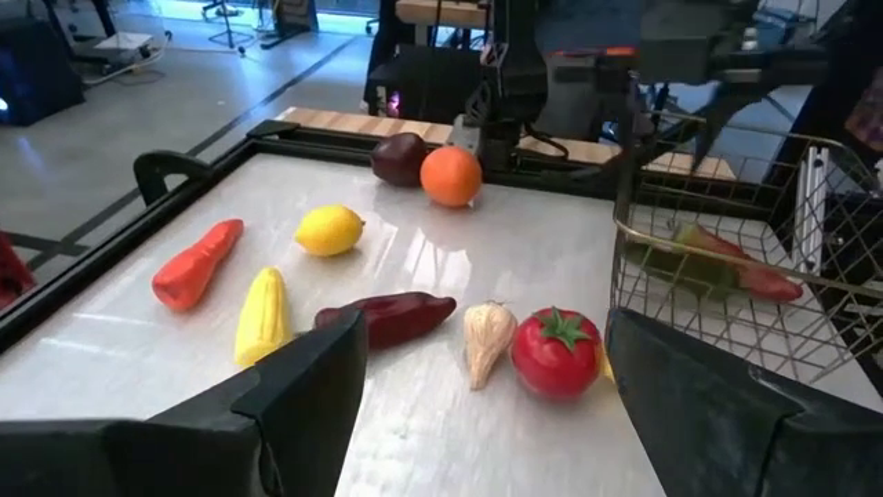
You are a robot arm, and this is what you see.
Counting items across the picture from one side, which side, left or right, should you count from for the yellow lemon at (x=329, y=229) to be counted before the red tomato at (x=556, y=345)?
left
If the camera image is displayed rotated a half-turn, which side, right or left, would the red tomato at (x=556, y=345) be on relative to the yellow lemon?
left
